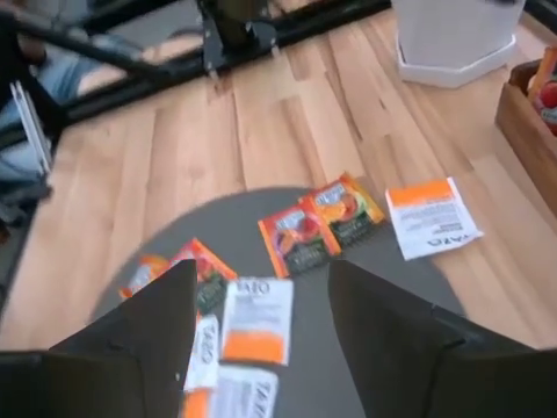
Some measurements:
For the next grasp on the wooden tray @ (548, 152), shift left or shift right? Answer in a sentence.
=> Aligning the TCP with the wooden tray @ (548, 152) requires a shift to the right.
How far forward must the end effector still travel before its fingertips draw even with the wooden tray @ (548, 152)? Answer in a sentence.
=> In the gripper's forward direction, the gap from the tips to the wooden tray @ (548, 152) measures 0.206 m.
